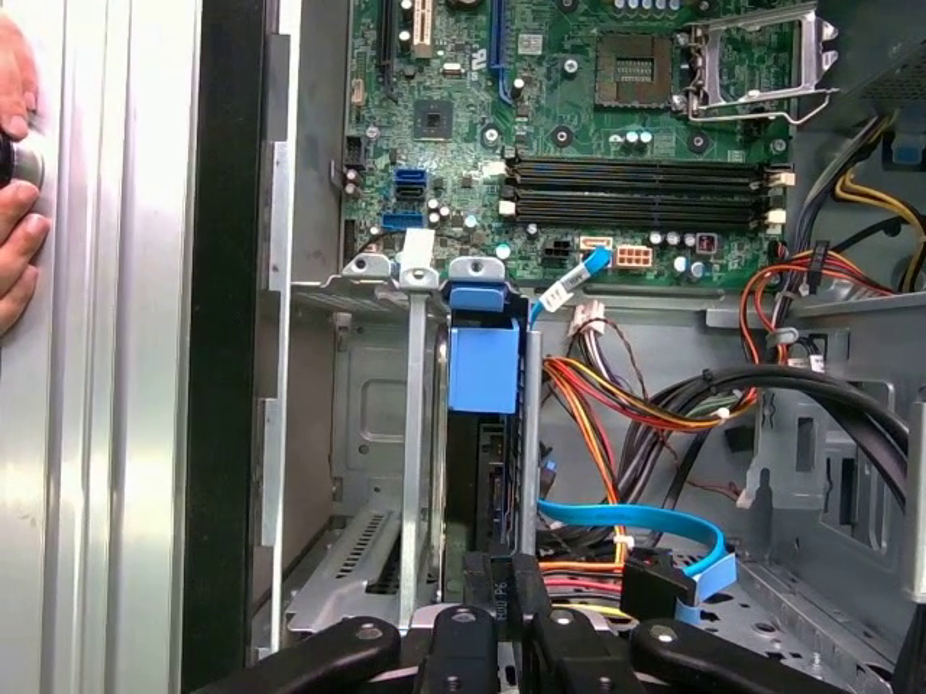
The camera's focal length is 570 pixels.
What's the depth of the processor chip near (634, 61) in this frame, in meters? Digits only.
0.312
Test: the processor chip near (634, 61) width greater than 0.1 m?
no
